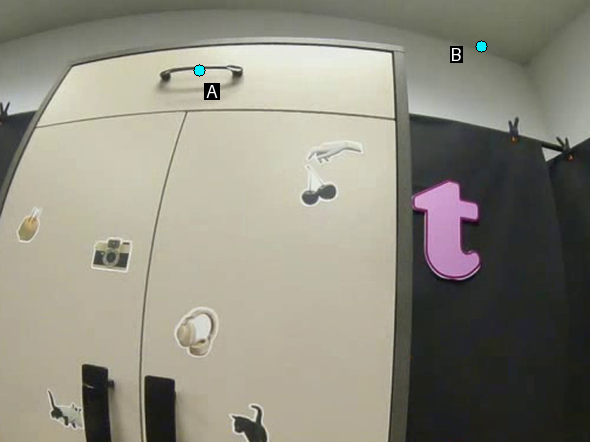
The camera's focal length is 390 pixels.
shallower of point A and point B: Point A.
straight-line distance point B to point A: 78.3 in.
